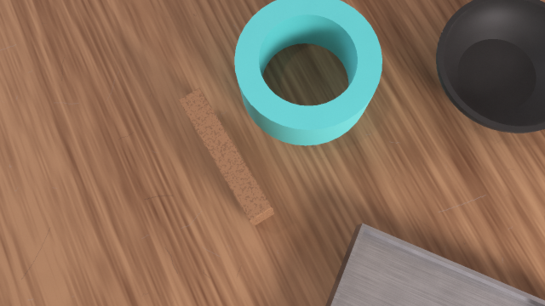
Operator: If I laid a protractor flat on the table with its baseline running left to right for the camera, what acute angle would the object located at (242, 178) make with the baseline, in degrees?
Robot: 59
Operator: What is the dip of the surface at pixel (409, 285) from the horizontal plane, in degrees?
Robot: 0
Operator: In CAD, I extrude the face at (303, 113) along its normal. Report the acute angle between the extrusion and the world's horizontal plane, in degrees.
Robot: 90
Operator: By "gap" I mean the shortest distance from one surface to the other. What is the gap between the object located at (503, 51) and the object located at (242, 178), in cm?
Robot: 16
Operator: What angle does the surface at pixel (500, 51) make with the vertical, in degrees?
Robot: 90
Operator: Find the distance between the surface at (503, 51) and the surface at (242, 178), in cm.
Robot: 25
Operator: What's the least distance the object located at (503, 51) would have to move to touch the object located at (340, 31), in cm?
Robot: 5
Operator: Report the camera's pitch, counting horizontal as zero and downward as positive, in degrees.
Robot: 77
